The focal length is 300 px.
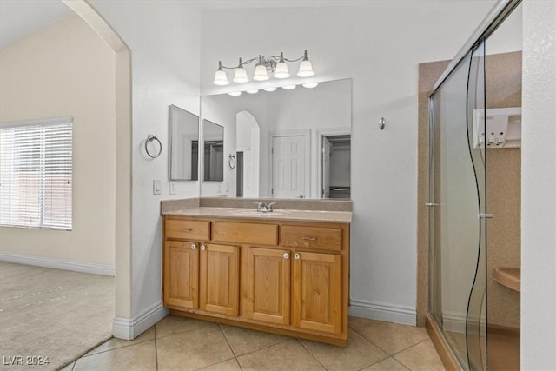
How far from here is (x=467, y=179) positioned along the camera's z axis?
170 centimetres

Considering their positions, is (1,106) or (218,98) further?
(1,106)

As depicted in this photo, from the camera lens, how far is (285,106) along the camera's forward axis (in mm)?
2736

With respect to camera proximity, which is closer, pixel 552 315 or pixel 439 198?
pixel 552 315

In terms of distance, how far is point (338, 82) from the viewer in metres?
2.56

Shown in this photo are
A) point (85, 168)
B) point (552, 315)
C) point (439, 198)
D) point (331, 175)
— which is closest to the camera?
point (552, 315)

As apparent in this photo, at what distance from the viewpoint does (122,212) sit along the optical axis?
212 centimetres

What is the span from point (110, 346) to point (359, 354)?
1.64m

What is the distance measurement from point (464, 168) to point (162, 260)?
2.23 meters

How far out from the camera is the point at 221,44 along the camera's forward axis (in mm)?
2941

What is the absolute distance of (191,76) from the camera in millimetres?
2857

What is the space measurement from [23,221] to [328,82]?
422 centimetres

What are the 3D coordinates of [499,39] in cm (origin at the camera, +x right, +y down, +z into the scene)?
(159, -104, 216)

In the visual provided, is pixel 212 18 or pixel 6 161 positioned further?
pixel 6 161

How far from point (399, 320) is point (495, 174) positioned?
1.32m

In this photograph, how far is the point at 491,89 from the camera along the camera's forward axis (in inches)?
85.5

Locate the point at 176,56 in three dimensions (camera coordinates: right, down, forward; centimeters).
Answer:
(-88, -111, 262)

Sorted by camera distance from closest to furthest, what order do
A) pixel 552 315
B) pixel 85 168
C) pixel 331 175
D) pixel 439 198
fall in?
pixel 552 315 → pixel 439 198 → pixel 331 175 → pixel 85 168

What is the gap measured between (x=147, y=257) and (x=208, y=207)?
0.82m

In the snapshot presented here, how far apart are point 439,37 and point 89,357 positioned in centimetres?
329

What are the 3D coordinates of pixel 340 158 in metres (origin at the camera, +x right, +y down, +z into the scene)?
(0.53, -0.23, 2.56)

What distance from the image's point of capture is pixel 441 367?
5.98 feet

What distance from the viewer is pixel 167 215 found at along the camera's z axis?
2426 millimetres
